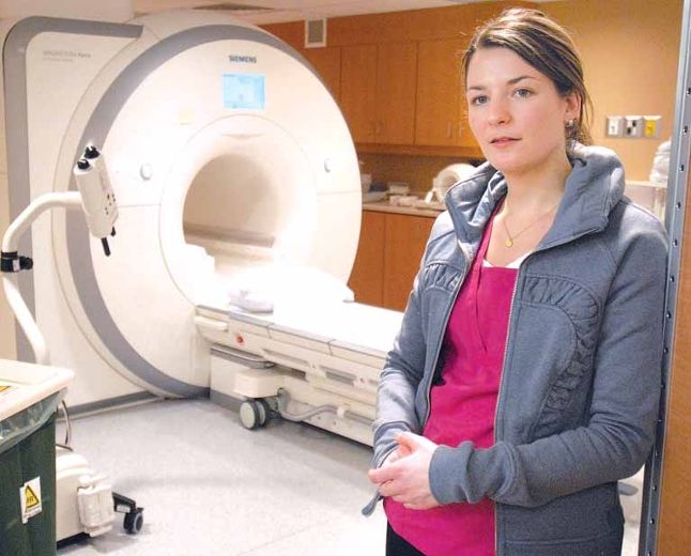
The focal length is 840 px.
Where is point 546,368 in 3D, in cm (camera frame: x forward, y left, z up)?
(108, -26, -12)

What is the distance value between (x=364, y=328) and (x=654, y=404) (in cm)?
187

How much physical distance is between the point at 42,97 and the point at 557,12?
10.6ft

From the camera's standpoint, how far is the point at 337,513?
8.01ft

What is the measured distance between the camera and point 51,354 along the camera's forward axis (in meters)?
3.03

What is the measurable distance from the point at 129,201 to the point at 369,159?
334 centimetres

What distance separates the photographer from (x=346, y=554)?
7.29 feet

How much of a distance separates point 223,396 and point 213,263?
54 centimetres

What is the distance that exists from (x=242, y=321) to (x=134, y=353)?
0.43 meters

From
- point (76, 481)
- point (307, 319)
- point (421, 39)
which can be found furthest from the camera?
point (421, 39)

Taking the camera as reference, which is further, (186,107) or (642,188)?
(642,188)

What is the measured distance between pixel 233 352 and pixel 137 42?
3.96ft

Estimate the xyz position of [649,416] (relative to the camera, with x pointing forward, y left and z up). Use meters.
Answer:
(1.06, -0.38, -0.17)

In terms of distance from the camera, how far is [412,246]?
520 centimetres

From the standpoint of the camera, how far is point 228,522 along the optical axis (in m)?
2.38

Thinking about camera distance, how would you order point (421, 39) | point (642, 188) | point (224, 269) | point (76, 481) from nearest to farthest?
point (76, 481), point (224, 269), point (642, 188), point (421, 39)

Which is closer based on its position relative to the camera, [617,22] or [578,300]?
[578,300]

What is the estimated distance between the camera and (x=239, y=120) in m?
3.36

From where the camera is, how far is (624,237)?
3.52 ft

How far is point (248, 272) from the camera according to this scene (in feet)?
11.9

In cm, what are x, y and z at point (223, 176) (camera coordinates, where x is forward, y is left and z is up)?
(383, 56, 46)

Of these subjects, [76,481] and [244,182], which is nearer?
[76,481]

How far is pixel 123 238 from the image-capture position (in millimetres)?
3064
